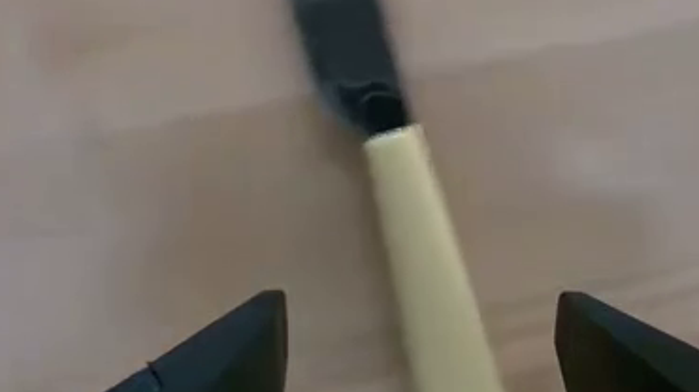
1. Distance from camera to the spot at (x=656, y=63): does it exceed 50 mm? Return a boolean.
true
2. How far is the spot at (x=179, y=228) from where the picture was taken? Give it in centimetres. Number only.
11.9
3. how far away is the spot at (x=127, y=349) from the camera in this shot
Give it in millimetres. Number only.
121
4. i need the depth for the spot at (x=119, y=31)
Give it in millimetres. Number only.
115
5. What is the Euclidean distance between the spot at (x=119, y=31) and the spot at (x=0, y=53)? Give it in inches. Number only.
0.9
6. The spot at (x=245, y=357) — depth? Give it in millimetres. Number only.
80
